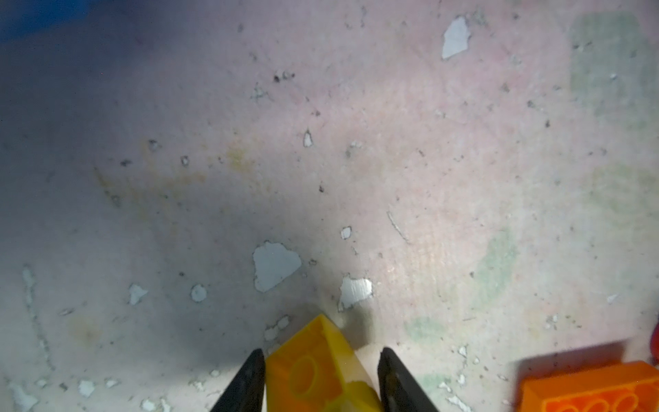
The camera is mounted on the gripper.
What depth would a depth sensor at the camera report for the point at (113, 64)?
7.1 cm or so.
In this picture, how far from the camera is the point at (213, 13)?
The point at (213, 13) sits about 7.1 cm away.
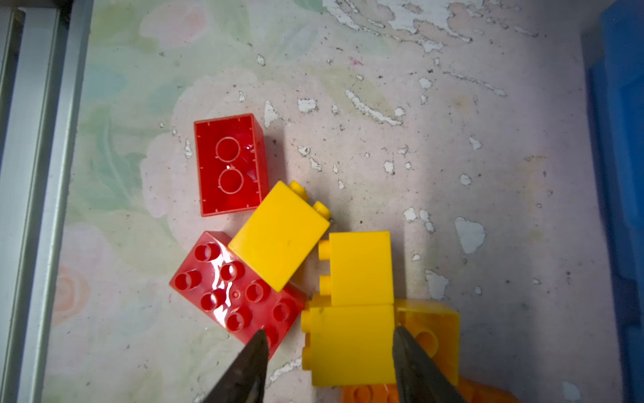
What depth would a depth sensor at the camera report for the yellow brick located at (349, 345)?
10.6 cm or so.
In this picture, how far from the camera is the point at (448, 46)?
The point at (448, 46) sits about 15.4 cm away.
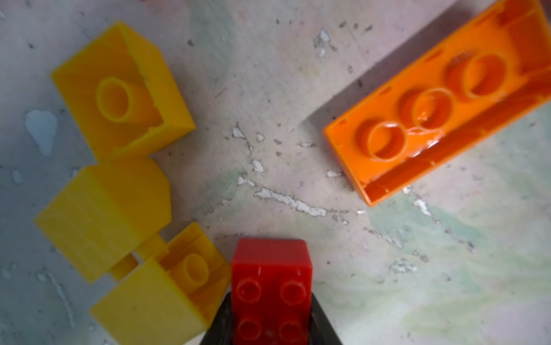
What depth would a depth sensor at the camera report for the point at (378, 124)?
6.8 cm or so.
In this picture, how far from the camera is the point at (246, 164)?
The point at (246, 164) sits about 8.4 cm away.
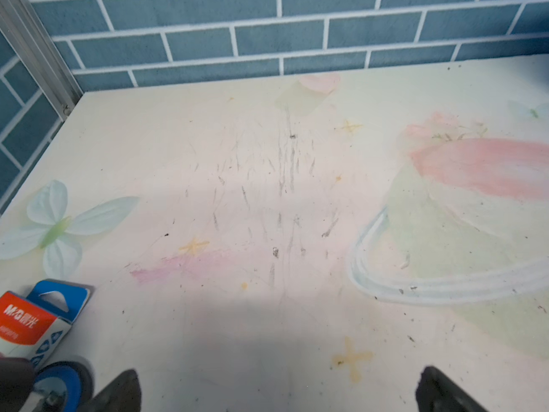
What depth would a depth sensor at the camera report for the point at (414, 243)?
21.2 cm or so.
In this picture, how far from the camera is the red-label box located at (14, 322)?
The red-label box located at (14, 322) sits about 17.8 cm away.
